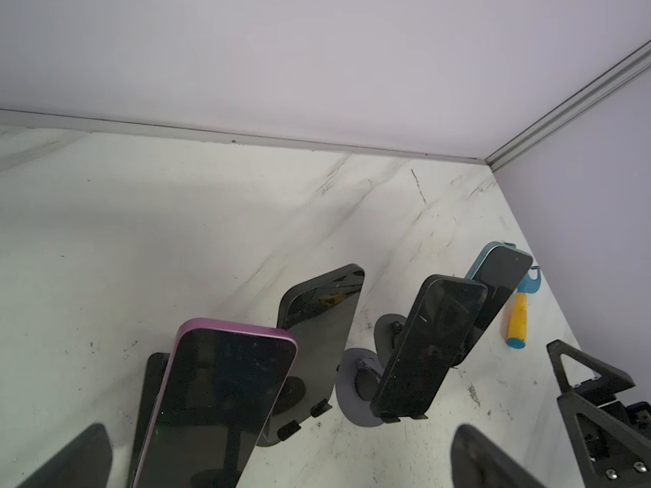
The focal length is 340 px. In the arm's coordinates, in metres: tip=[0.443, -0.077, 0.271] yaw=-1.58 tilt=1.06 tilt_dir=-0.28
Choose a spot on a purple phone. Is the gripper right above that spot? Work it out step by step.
Purple phone: at (218, 413)
Going straight down, the gripper lands at: (181, 455)
Offset right in the image ~ 0.015 m
Offset up in the image ~ 0.021 m
Image right, in the arm's axes = (cos(yaw), sin(yaw)) = (cos(-1.58), sin(-1.58)) = (-0.009, -1.000)
Image up, in the arm's axes = (-sin(yaw), cos(yaw)) = (1.000, -0.009)
Move = offset right * image right + offset up * image up = 0.015 * (-0.009, -1.000) + 0.021 * (1.000, -0.009) = (0.021, -0.015) m
New position = tip + move = (0.443, -0.077) + (0.021, -0.015) = (0.464, -0.092) m
Length of the move = sqrt(0.021**2 + (-0.015)**2) = 0.026 m
Lined up (within 0.02 m)? 0.026 >= 0.02, so no
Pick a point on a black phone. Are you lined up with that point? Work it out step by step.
Black phone: at (319, 352)
Going straight down, the gripper lands at: (181, 455)
Offset right in the image ~ 0.085 m
Offset up in the image ~ 0.063 m
Image right, in the arm's axes = (cos(yaw), sin(yaw)) = (cos(-1.58), sin(-1.58)) = (-0.009, -1.000)
Image up, in the arm's axes = (-sin(yaw), cos(yaw)) = (1.000, -0.009)
Move = offset right * image right + offset up * image up = 0.085 * (-0.009, -1.000) + 0.063 * (1.000, -0.009) = (0.062, -0.086) m
New position = tip + move = (0.443, -0.077) + (0.062, -0.086) = (0.505, -0.163) m
Length of the move = sqrt(0.062**2 + (-0.086)**2) = 0.106 m
Lined up (within 0.02 m)? 0.106 >= 0.02, so no
